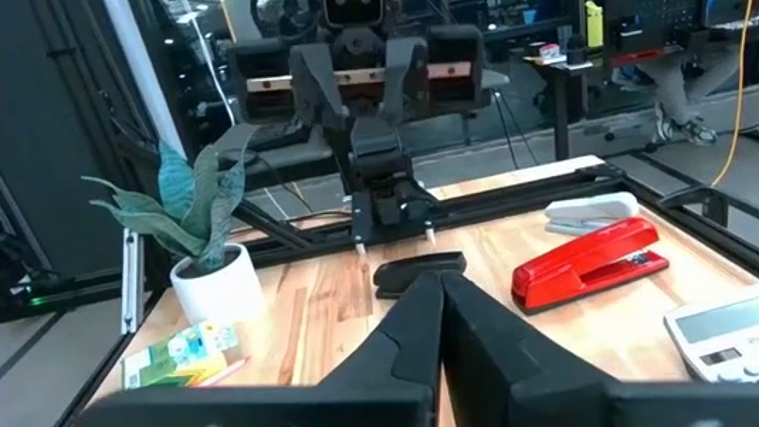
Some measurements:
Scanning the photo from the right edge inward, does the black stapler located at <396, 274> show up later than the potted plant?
no
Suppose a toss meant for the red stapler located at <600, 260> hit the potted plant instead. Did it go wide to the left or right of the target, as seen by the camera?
left
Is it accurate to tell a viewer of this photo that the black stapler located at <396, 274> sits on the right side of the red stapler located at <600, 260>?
no
